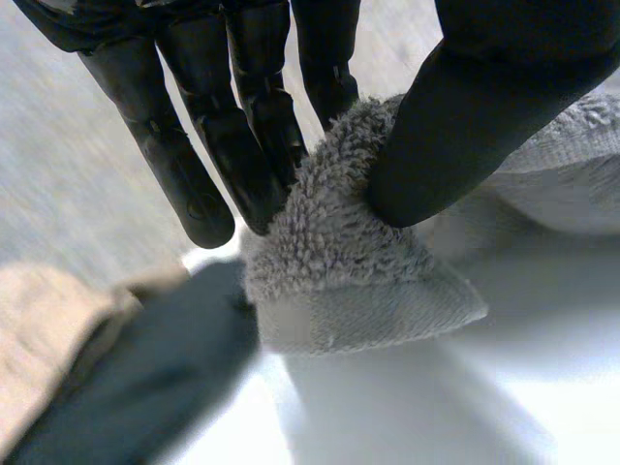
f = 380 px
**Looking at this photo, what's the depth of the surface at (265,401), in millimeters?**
224 millimeters.

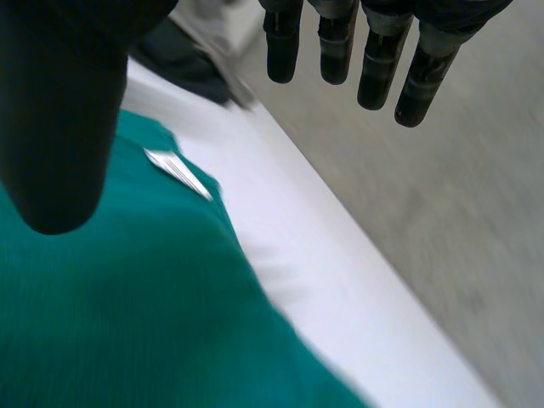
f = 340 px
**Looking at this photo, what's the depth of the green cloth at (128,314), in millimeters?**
165 millimeters.

